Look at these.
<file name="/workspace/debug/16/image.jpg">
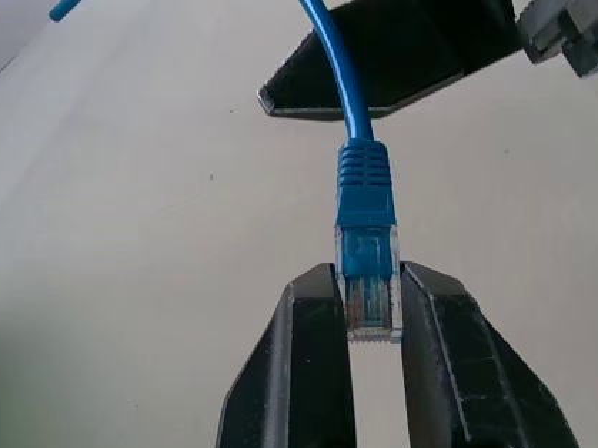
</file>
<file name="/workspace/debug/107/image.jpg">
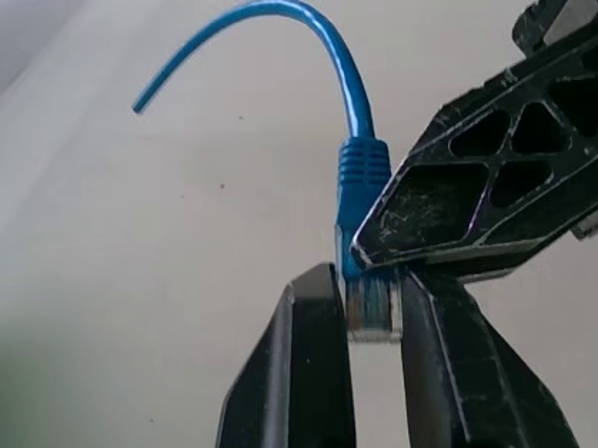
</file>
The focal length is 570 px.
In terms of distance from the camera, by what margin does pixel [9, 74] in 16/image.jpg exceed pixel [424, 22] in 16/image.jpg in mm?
197
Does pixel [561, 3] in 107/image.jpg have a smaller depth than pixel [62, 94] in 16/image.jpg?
yes
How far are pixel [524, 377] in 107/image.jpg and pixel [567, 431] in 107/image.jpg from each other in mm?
8
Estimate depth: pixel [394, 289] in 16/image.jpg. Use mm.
94
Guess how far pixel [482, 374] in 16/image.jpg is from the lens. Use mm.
65
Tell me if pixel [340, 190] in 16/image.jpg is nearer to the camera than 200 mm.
yes
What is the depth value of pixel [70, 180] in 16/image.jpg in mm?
256
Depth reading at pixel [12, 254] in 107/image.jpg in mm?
227
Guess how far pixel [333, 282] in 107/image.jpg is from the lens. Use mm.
86
